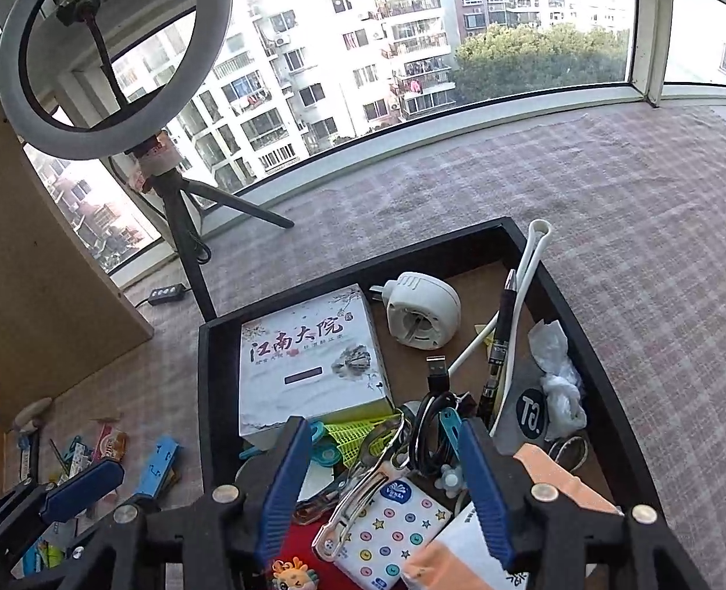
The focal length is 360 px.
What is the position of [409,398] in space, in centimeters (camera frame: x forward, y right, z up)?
(27.0, 3.6, -8.0)

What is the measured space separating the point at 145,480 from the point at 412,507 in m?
0.28

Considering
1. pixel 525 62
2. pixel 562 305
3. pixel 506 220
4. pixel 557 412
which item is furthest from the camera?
pixel 525 62

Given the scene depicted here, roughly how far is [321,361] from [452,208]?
0.24 metres

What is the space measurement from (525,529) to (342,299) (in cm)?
25.8

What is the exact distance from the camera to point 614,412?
0.18 metres

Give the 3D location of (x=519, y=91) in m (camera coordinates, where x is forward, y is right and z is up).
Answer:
(0.475, 0.246, 0.338)

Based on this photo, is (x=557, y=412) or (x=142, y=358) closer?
(x=557, y=412)

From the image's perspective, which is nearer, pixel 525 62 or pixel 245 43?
pixel 245 43

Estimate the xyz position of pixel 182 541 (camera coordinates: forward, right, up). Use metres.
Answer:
(0.060, -0.042, -0.054)

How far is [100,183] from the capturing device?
0.40m

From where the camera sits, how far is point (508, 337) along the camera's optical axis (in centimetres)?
23.3

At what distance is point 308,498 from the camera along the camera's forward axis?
21.0 centimetres

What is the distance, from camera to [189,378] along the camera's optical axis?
1.170 feet

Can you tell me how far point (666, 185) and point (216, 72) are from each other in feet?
1.98

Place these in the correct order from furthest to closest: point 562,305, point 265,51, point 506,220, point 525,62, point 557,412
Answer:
1. point 525,62
2. point 265,51
3. point 506,220
4. point 562,305
5. point 557,412

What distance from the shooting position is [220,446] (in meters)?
0.26

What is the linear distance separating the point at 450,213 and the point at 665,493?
35.2 cm

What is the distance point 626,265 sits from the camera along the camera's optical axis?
292 millimetres

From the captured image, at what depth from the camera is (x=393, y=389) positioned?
0.28 m

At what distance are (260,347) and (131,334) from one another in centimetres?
23.9

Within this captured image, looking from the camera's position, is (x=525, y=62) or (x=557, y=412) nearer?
(x=557, y=412)

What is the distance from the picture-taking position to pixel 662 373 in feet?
0.73
